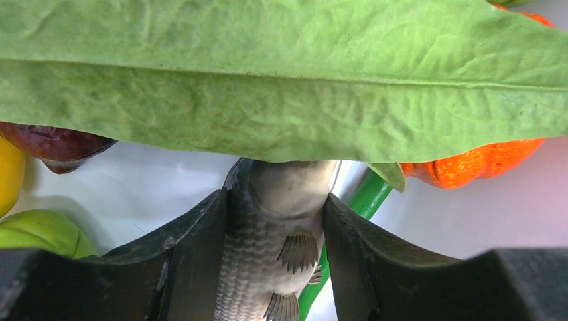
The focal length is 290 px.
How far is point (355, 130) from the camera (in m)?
0.09
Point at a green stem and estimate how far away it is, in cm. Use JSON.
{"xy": [373, 190], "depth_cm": 16.3}
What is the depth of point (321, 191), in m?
0.12
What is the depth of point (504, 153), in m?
0.10
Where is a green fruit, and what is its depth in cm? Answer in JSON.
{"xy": [40, 229], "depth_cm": 11.7}
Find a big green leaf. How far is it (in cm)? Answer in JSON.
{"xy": [276, 80], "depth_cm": 7.9}
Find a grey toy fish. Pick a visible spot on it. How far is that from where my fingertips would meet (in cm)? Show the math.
Where the fingertips would meet: pixel (274, 199), depth ≈ 14.9 cm
Grey toy fish: pixel (276, 192), depth ≈ 12.1 cm
Ahead = object depth - fingertip depth = 12.1 - 14.9 = -2.8 cm
Right of the fingertips ≈ 0.1 cm
Down from the fingertips ≈ -0.7 cm
Straight-line distance = √(ahead² + right² + down²) = √((-2.8)² + 0.1² + (-0.7)²) = 2.9 cm
